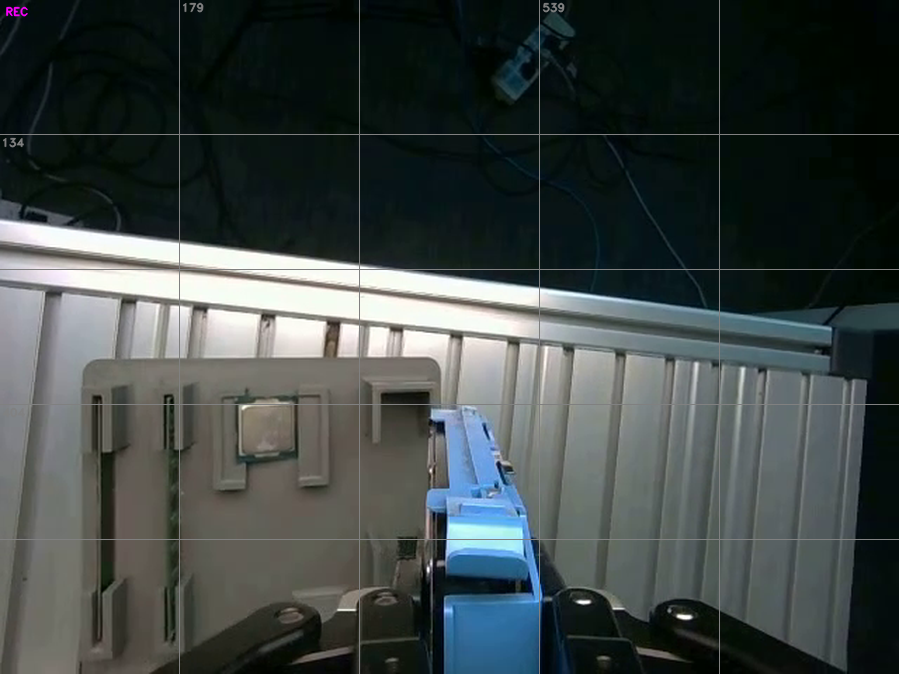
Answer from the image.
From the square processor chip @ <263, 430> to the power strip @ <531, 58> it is one hundred twenty-one centimetres.
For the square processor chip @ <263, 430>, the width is three centimetres.
